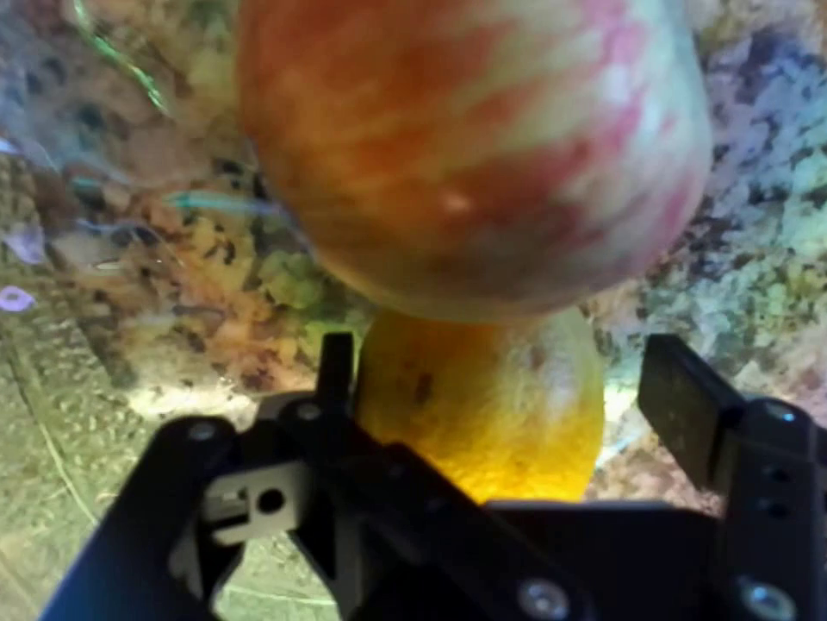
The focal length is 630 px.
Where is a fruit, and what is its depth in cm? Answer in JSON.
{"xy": [480, 132], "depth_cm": 7.4}
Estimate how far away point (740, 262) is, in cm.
18.4
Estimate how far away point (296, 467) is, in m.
0.11
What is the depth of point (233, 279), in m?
0.17
